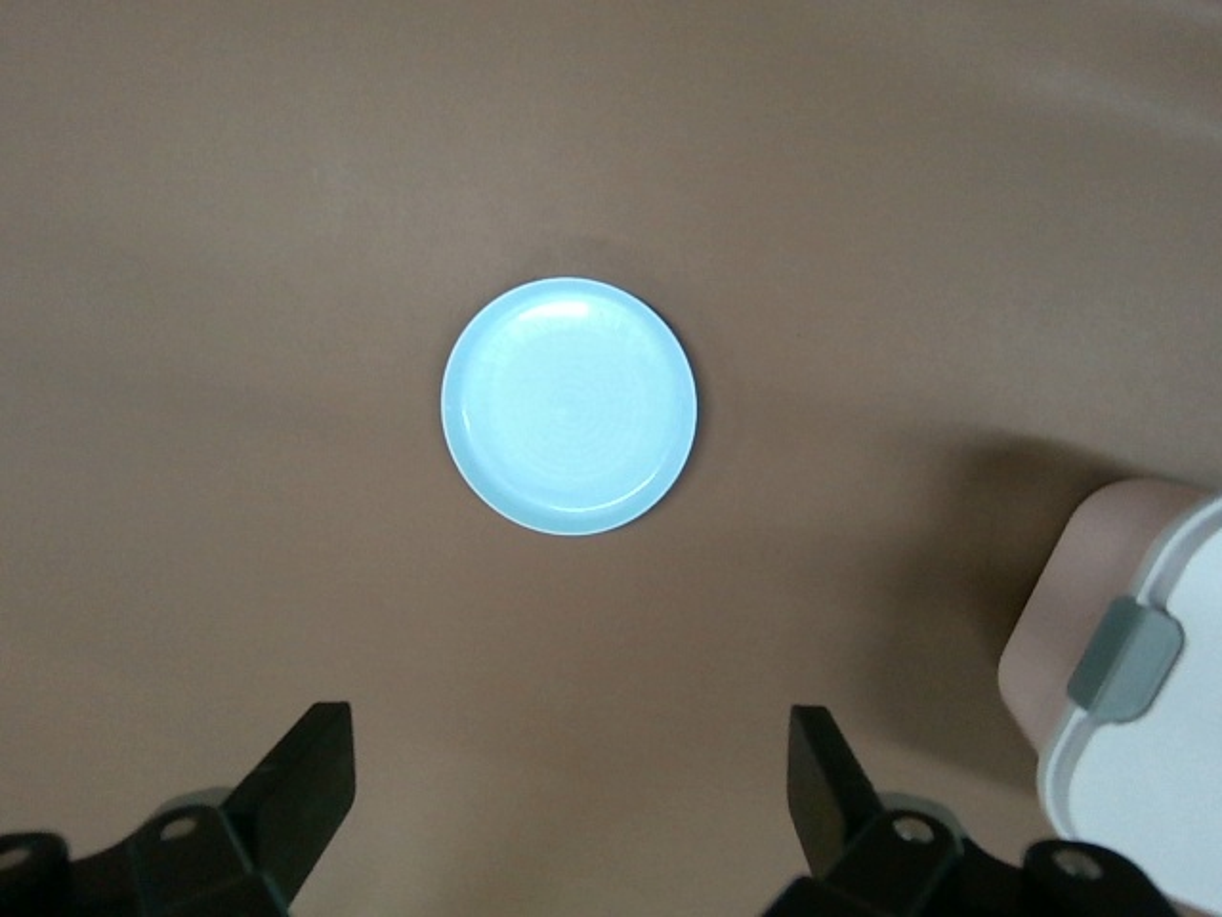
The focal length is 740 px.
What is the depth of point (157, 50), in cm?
52.8
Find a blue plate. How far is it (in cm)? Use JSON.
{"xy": [569, 386], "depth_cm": 54.0}
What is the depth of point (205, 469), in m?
0.58
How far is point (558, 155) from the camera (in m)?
0.52
